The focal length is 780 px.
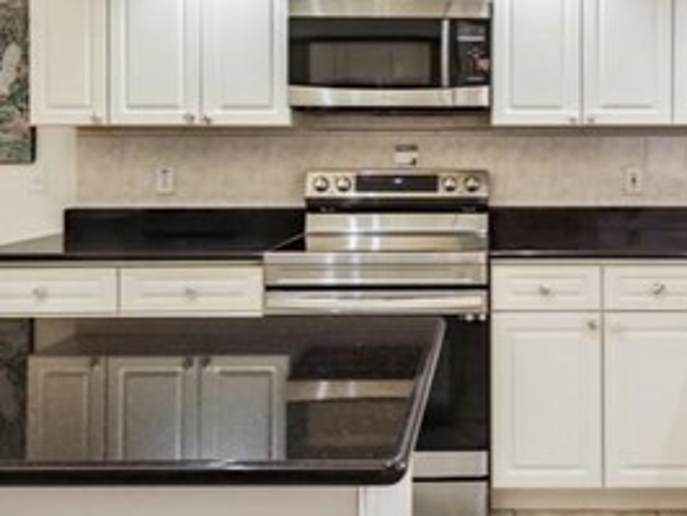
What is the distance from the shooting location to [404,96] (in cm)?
299

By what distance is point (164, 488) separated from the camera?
3.88 ft

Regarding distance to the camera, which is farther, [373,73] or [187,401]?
[373,73]

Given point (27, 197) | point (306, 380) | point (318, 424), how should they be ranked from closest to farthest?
point (318, 424), point (306, 380), point (27, 197)

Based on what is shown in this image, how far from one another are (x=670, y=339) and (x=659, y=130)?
3.12 ft

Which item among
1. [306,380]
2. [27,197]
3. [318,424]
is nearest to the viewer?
[318,424]

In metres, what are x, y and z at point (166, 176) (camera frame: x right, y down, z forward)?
(-0.73, -0.37, 3.58)

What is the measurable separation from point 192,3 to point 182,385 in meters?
2.12

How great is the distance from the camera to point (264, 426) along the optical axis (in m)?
1.19

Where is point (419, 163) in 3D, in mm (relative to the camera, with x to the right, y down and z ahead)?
(339, -413, 3374)

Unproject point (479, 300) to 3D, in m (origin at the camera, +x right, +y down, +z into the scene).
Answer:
(0.51, 0.15, 2.88)

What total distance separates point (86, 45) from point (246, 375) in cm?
222

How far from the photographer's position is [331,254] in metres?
2.96

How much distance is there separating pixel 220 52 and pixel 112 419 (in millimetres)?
2139

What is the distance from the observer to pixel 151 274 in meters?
3.08

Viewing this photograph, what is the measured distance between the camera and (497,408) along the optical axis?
2.93 meters

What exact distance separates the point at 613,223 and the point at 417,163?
0.89 metres

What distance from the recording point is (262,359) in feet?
5.05

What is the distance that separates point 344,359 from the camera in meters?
1.51

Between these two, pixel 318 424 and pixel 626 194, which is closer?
pixel 318 424

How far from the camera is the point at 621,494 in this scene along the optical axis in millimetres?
2955

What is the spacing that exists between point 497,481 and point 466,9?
5.81 feet

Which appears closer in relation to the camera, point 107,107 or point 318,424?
point 318,424
